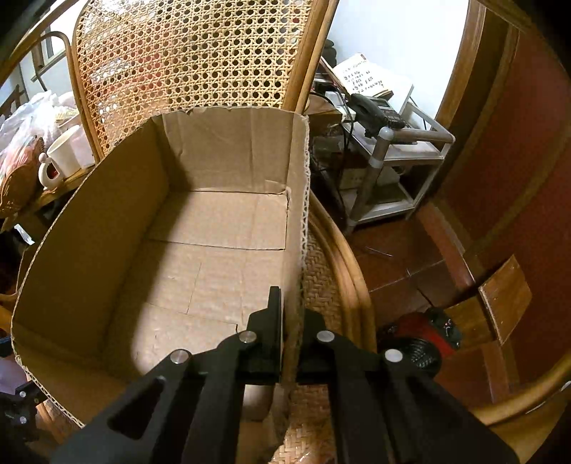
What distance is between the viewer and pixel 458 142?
1.914 ft

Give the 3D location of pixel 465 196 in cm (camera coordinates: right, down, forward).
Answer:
(76.1, -16.9, 67.3)

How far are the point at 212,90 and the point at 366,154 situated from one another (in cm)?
41.8

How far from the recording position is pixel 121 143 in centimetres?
14.5

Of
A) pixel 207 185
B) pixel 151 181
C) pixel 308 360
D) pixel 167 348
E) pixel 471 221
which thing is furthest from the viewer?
pixel 471 221

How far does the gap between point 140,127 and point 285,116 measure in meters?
0.146

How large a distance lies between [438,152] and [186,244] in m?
0.752

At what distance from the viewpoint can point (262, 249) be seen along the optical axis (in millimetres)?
209

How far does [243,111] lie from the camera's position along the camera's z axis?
0.579 ft

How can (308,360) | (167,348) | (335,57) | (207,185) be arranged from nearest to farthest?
(308,360)
(167,348)
(207,185)
(335,57)

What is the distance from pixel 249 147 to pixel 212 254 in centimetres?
11.1

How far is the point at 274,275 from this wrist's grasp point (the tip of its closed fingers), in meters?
0.066

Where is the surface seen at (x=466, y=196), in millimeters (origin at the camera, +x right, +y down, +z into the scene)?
(762, -169, 667)

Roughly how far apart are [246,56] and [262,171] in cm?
14.7

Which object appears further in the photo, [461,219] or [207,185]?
[461,219]

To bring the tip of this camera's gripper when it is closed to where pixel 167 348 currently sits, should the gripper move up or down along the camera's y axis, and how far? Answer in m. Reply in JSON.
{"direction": "down", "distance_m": 0.055}

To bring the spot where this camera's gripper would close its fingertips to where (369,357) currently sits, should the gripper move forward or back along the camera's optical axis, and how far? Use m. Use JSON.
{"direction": "back", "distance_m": 0.060}

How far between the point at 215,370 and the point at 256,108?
0.197 m

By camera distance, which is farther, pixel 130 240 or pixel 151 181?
pixel 151 181

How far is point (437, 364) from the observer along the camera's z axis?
34.2 centimetres

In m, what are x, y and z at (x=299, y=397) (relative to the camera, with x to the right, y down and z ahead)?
(0.013, 0.121, 0.134)

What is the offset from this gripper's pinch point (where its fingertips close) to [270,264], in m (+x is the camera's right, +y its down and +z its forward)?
(-0.013, -0.012, 0.071)

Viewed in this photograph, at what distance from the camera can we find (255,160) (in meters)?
0.218

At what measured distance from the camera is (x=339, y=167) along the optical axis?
72.1 centimetres

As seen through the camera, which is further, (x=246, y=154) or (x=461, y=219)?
(x=461, y=219)

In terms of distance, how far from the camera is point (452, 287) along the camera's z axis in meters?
0.667

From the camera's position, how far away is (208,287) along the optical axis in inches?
7.22
